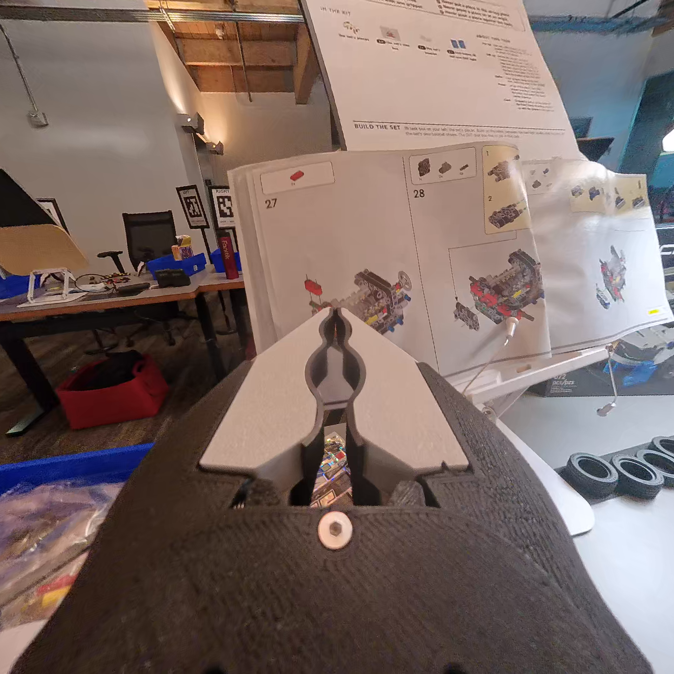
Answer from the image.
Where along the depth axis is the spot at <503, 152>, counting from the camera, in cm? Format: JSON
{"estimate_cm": 24.1}
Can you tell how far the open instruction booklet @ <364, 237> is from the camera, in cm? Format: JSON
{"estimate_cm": 22.2}
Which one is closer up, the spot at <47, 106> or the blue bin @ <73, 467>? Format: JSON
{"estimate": "blue bin @ <73, 467>"}
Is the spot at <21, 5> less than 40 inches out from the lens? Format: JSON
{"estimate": false}
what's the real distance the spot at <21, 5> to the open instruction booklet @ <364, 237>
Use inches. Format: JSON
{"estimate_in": 196.8}
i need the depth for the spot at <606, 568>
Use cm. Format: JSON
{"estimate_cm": 25.8}
